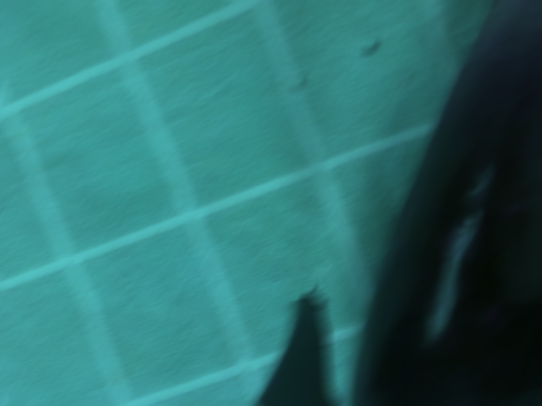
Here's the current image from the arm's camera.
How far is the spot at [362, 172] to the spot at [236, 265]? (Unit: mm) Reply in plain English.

Looks like 46mm.

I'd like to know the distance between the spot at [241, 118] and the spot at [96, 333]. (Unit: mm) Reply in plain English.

The distance is about 79mm.

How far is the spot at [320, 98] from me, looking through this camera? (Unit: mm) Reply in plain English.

That's 148mm.

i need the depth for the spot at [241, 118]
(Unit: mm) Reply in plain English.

Roughly 148mm from the viewpoint.

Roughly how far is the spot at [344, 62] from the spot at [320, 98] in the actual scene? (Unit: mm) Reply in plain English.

The distance is about 12mm.

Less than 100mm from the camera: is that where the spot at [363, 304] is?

nope

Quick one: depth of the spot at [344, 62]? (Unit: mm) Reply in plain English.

The spot at [344, 62] sits about 147mm away.

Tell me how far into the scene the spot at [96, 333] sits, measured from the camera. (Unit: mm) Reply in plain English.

Around 155mm.

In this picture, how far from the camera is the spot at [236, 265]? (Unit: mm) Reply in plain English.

I'd estimate 154mm.

